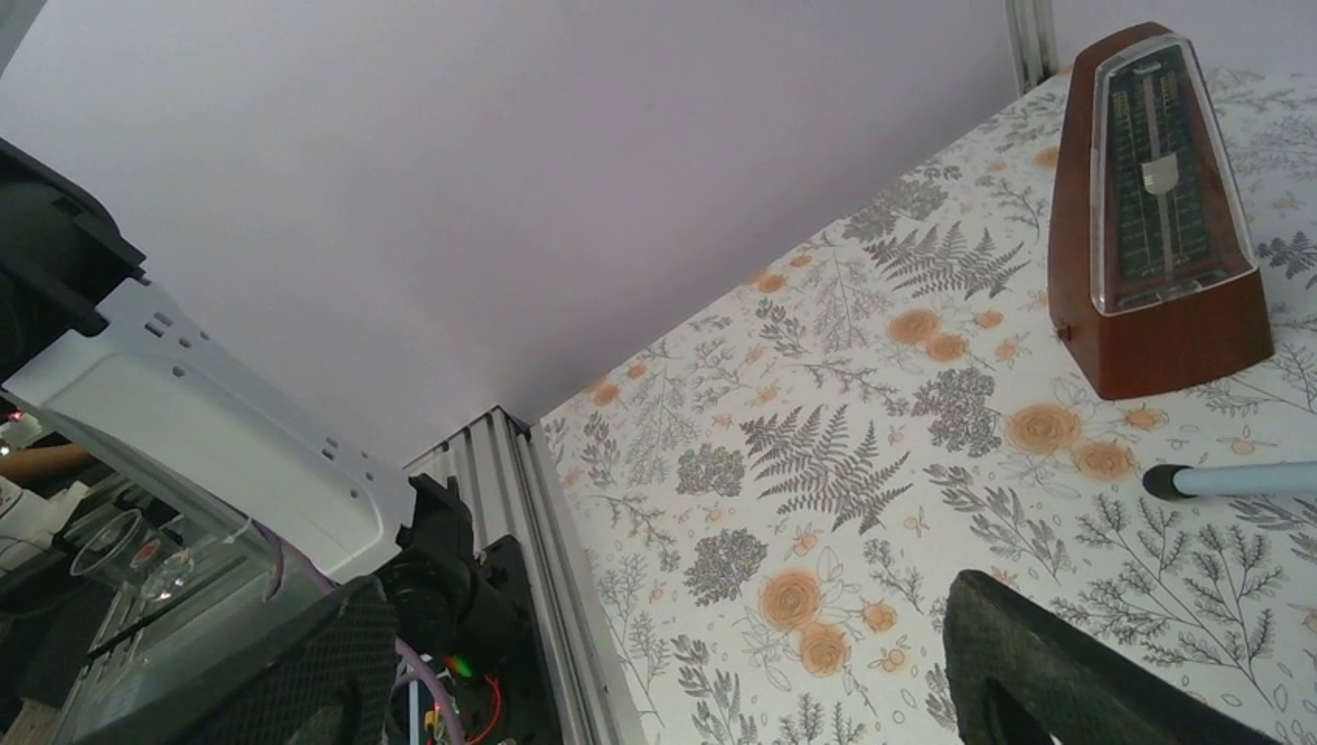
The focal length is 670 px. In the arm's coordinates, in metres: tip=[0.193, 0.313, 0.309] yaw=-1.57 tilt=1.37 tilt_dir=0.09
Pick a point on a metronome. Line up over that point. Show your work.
Metronome: pixel (1154, 280)
Spot straight below the gripper: below the image
Error right in the image: about 0.197 m
Error up in the image: about 0.277 m
Image right, in the arm's axes = (cos(yaw), sin(yaw)) = (cos(-1.57), sin(-1.57)) = (0.001, -1.000)
Image up, in the arm's axes = (-sin(yaw), cos(yaw)) = (1.000, 0.001)
Move = error right * image right + error up * image up = 0.197 * (0.001, -1.000) + 0.277 * (1.000, 0.001) = (0.277, -0.197) m
Target = tip + move = (0.193, 0.313) + (0.277, -0.197) = (0.470, 0.116) m
Length of the move = sqrt(0.277^2 + (-0.197)^2) = 0.340 m
Lined up to begin with (within 0.02 m)? 0.340 >= 0.02, so no
